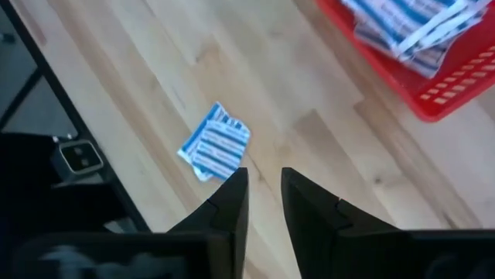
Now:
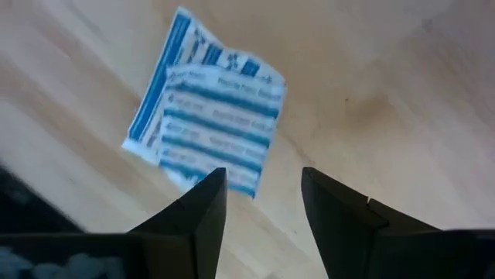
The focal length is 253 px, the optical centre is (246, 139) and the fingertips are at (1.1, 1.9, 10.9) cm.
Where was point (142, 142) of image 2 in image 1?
[187, 152]
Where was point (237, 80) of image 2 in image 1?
[233, 130]
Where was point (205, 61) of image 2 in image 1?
[222, 121]
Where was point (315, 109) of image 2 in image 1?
[261, 145]
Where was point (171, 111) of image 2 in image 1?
[203, 139]
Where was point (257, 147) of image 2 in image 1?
[236, 159]
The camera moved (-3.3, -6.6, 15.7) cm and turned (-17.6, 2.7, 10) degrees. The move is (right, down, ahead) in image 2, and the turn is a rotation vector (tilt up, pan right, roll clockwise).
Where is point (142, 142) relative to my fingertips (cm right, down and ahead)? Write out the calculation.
Match in image 1: (187, 152)
Lens distortion: small
Without the rotation = (187, 152) rotated by (17.6, -2.7, -10) degrees = (169, 85)
Shift in y = 85 - 142 = -57 px
Pixels from centre = 85 - 139 = -54 px
Depth = (focal length · move down - pixels from centre · move ahead) / shift = (253 · (-6.6) - (-54) · 15.7) / (-57) = (-1669.8 - (-847.8)) / (-57) = -822 / (-57) = 14.4 cm
Right of the camera = (x - centre x) · depth / focal length = (142 - 246) · 14.4 / 253 = -5.9 cm
Down from the camera = (y - centre y) · depth / focal length = (142 - 139) · 14.4 / 253 = 0.2 cm
From the fingertips = (right, down, depth) - fingertips = (-5.9, 0.2, 14.4) - (1.1, 1.9, 10.9) = (-7.0, -1.7, 3.5) cm
Is that point where the fingertips would close? no
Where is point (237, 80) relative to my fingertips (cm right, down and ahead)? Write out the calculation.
Match in image 1: (233, 130)
Lens distortion: small
Without the rotation = (233, 130) rotated by (17.6, -2.7, -10) degrees = (211, 53)
Shift in y = 53 - 80 = -27 px
Pixels from centre = 53 - 139 = -86 px
Depth = (focal length · move down - pixels from centre · move ahead) / shift = (253 · (-6.6) - (-86) · 15.7) / (-27) = (-1669.8 - (-1350.2)) / (-27) = -319.6 / (-27) = 11.8 cm
Right of the camera = (x - centre x) · depth / focal length = (237 - 246) · 11.8 / 253 = -0.4 cm
Down from the camera = (y - centre y) · depth / focal length = (80 - 139) · 11.8 / 253 = -2.8 cm
From the fingertips = (right, down, depth) - fingertips = (-0.4, -2.8, 11.8) - (1.1, 1.9, 10.9) = (-1.5, -4.7, 0.9) cm
Is that point where the fingertips would close? no
